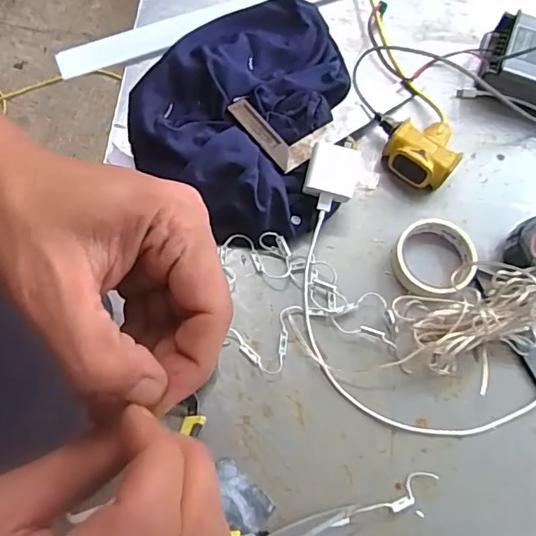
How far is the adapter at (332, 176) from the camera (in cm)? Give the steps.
Edges: (346, 147), (332, 200)
Actual span ≈ 6.4 cm
Span in the image = √((346 - 332)² + (200 - 147)²) = 55 px
Focal length ≈ 530 px
Depth = focal length · actual span / span in the image = 530 · 6.4 / 55 = 61.7 cm
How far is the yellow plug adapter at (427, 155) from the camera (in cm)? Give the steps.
Edges: (381, 156), (462, 156)
Actual span ≈ 10.0 cm
Span in the image = 462 - 381 = 81 px
Depth = focal length · actual span / span in the image = 530 · 10.0 / 81 = 65.4 cm
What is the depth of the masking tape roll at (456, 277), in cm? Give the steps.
Edges: (391, 259), (478, 259)
Actual span ≈ 10.0 cm
Span in the image = 478 - 391 = 87 px
Depth = focal length · actual span / span in the image = 530 · 10.0 / 87 = 60.9 cm
